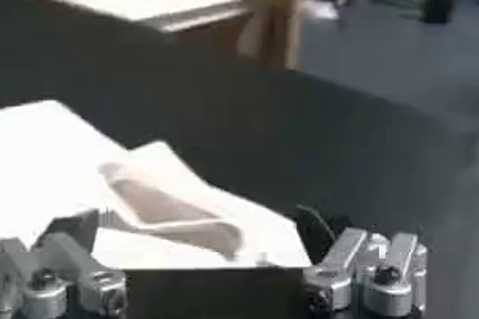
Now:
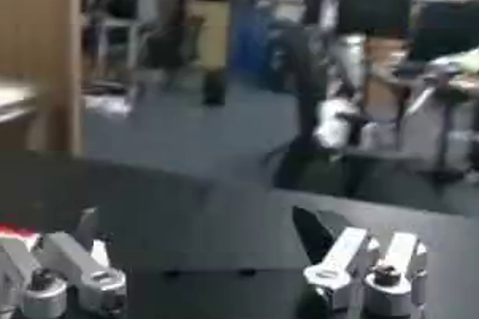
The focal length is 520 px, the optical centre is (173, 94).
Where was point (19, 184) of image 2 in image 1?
[249, 98]
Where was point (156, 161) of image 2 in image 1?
[360, 76]
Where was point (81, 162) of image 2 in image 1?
[314, 81]
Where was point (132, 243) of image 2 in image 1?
[386, 196]
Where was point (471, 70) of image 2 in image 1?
out of view
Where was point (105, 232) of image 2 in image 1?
[351, 174]
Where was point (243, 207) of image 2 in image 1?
out of view
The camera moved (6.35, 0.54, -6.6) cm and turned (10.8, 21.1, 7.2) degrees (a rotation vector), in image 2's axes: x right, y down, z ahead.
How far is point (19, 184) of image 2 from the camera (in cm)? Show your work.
In image 1: (249, 98)
Lens distortion: small
Without the rotation = (249, 98) rotated by (-10.8, -21.1, -7.2) degrees = (61, 201)
Shift in x = 61 − 19 = 42 px
Pixels from centre = 61 − 173 = -112 px
Depth = (focal length × move right − pixels from centre × move ahead) ÷ shift = (520 × 6.35 − (-112) × (-6.6)) ÷ 42 = (3302 − 739.2) ÷ 42 = 2562.8 ÷ 42 = 61.0 cm
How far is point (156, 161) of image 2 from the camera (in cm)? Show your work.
In image 1: (360, 76)
Lens distortion: small
Without the rotation = (360, 76) rotated by (-10.8, -21.1, -7.2) degrees = (164, 163)
Shift in x = 164 − 156 = 8 px, too small to triangulate
Depth ≈ 339.2 cm
